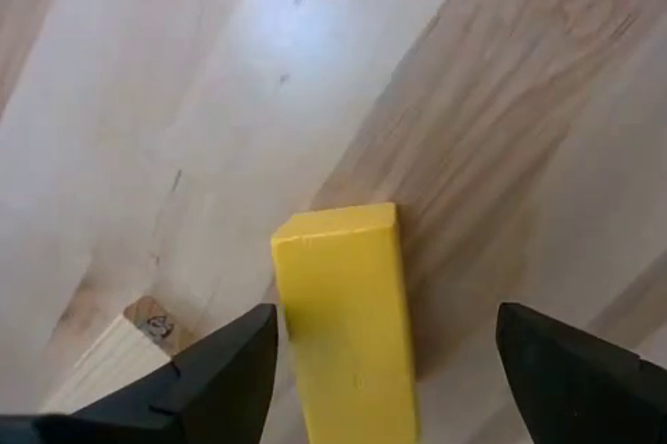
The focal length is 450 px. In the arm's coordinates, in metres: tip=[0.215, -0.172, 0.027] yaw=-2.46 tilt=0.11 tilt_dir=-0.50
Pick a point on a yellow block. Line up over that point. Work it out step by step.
Yellow block: pixel (348, 327)
Going straight down, the gripper lands at: (387, 326)
Gap right in the picture ≈ -0.009 m
Gap up in the picture ≈ 0.000 m
Picture right, in the arm's axes = (cos(yaw), sin(yaw)) = (cos(-2.46), sin(-2.46)) = (-0.777, -0.630)
Picture up, in the arm's axes = (-sin(yaw), cos(yaw)) = (0.630, -0.777)
Move = gap right * picture right + gap up * picture up = -0.009 * (-0.777, -0.630) + 0.000 * (0.630, -0.777) = (0.007, 0.006) m
Target = tip + move = (0.215, -0.172) + (0.007, 0.006) = (0.222, -0.166) m
Length of the move = sqrt(0.007^2 + 0.006^2) = 0.009 m
Lined up before moving (within 0.02 m)? 0.009 < 0.02, so yes
